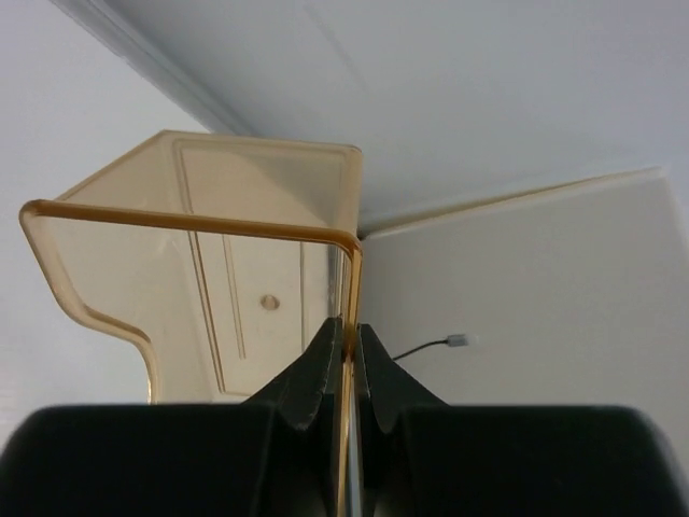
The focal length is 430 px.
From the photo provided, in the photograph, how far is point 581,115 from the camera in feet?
1.915

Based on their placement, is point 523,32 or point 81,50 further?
point 523,32

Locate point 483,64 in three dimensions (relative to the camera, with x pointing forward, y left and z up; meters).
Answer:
(0.501, -0.157, 0.238)

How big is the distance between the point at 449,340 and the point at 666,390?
330mm

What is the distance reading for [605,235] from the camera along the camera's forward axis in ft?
2.335

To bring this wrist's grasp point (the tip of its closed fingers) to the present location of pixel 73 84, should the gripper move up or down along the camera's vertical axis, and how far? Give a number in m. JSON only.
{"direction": "up", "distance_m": 0.156}

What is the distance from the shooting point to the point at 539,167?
0.705 meters

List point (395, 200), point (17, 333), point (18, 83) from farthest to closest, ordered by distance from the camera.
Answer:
point (395, 200) > point (18, 83) > point (17, 333)

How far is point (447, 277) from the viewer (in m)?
0.816

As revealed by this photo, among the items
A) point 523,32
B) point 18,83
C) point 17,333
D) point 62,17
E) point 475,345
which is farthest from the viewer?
point 475,345

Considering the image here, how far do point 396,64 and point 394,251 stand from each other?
432 mm

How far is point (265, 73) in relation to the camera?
0.510 meters

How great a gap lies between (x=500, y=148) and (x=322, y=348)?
2.086 feet

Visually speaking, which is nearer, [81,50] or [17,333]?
[17,333]

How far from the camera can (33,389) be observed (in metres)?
0.260

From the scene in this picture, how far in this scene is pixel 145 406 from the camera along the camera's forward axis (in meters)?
0.033

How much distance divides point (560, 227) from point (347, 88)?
46.0cm

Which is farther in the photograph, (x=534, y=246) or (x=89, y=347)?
(x=534, y=246)

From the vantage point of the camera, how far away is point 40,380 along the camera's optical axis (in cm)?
26.4

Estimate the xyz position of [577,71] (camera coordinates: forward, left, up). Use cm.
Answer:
(51.0, -27.4, 23.4)

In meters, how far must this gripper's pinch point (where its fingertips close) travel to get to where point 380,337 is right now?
0.702

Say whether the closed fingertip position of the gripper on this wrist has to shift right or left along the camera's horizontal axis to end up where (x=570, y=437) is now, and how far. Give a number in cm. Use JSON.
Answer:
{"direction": "right", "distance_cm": 1.9}

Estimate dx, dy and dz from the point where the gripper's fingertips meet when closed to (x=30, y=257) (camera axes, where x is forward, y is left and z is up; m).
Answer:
(0.119, 0.203, 0.025)

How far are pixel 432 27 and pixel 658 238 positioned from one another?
509mm

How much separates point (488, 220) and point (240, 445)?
2.724ft

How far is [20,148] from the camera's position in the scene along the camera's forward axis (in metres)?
0.272

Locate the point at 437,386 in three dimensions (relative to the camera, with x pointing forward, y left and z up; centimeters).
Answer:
(76.7, -15.5, -22.2)
